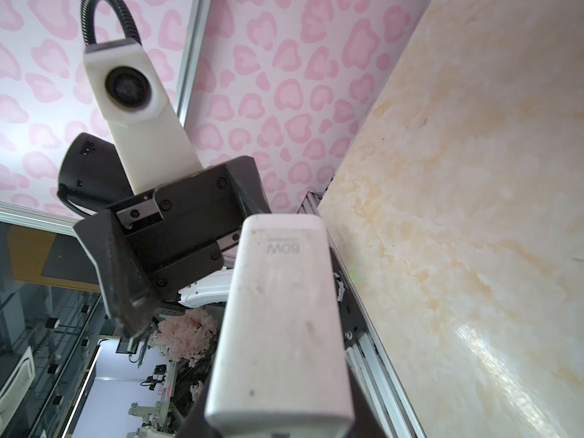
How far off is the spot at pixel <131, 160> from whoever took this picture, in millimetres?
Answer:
Its depth is about 152 mm.
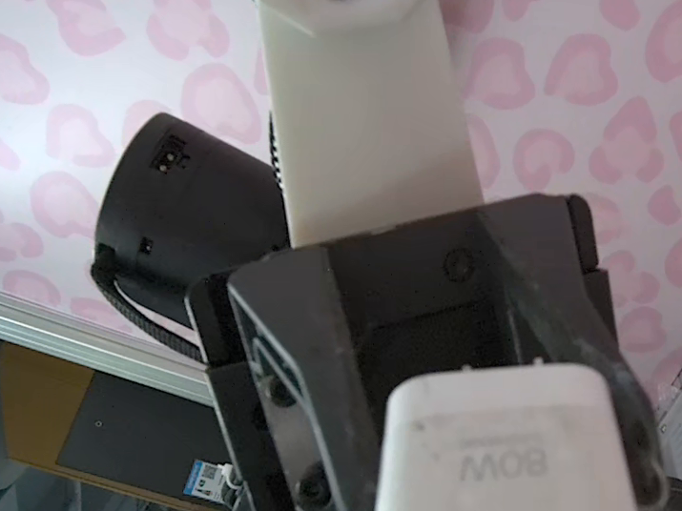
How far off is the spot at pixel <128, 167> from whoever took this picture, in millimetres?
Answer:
Its depth is about 236 mm.
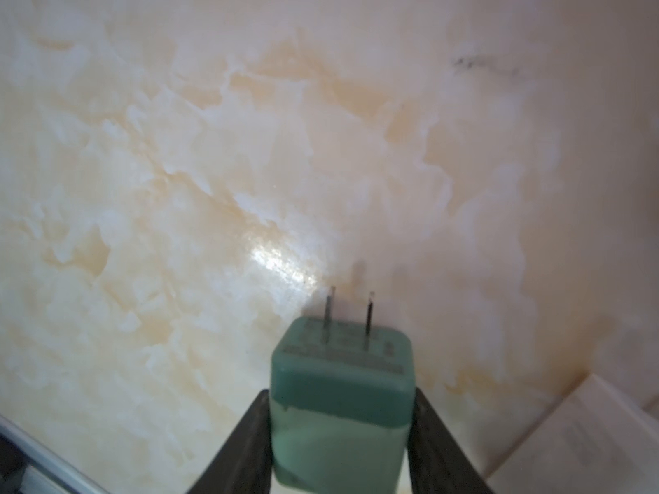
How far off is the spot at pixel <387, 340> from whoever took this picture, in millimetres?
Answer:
Its depth is about 88 mm.
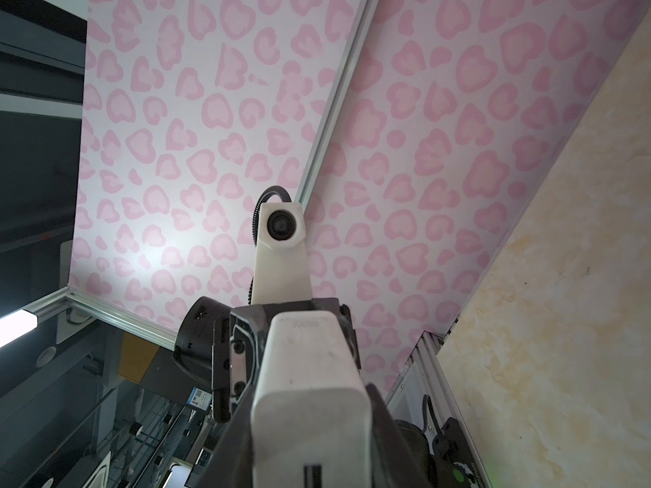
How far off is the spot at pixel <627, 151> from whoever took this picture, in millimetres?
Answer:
Its depth is about 375 mm.
